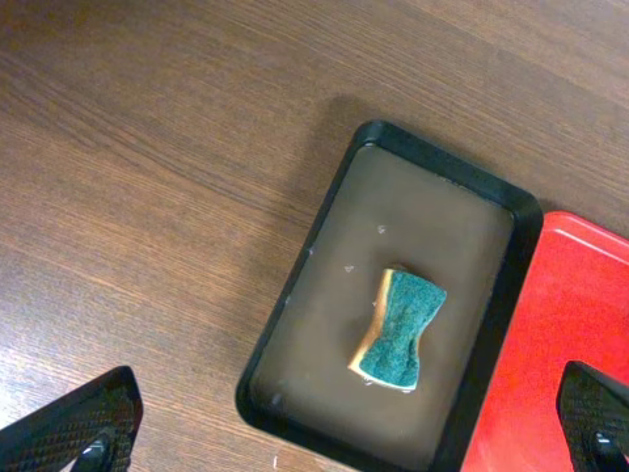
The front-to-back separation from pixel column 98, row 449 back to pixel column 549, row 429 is 28.3cm.
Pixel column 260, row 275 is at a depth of 37.5cm.
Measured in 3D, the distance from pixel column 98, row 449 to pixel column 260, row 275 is 28.9cm.
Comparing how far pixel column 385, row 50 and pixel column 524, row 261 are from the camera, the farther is pixel column 385, row 50.
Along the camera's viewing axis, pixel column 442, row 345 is 37.4cm out.
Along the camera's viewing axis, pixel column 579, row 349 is 38.6cm out.
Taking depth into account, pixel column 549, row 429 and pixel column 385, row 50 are 39.8cm apart.
